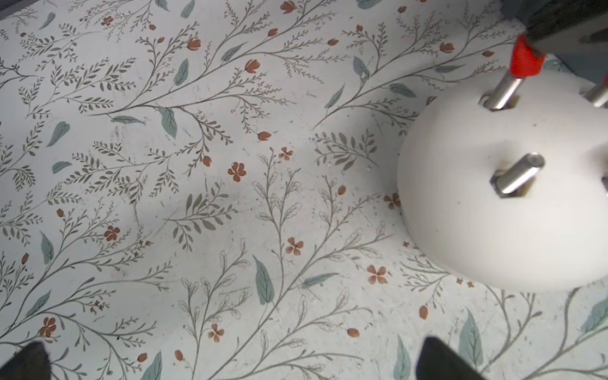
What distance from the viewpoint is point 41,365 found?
0.085 meters

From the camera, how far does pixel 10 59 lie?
15.53 inches

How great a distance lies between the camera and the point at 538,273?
0.205m

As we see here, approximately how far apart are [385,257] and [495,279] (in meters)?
0.093

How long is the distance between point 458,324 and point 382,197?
94 millimetres

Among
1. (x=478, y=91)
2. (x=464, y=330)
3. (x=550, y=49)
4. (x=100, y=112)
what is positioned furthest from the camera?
(x=100, y=112)

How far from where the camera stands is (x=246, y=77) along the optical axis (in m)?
0.358

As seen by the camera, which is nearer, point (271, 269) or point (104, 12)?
point (271, 269)

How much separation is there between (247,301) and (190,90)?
203mm

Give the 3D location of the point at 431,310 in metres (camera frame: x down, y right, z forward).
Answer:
(0.076, 0.084, 0.290)

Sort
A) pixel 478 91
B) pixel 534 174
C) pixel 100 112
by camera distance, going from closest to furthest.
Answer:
1. pixel 534 174
2. pixel 478 91
3. pixel 100 112

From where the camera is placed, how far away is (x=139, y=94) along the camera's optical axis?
36.2cm

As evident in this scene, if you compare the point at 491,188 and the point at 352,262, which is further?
the point at 352,262

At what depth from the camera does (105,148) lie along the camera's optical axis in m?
0.345

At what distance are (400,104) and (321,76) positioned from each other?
0.073m

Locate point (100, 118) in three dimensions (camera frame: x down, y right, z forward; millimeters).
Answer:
(-71, -220, 356)

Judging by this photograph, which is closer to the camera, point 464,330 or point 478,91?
point 478,91

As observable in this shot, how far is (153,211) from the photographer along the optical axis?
1.060 feet

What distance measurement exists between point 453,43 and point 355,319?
239 millimetres

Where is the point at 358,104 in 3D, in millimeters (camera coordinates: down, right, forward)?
(-73, 45, 341)

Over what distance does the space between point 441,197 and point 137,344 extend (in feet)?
0.818

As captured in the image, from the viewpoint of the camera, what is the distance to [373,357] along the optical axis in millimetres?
283

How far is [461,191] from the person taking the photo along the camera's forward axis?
0.205 meters
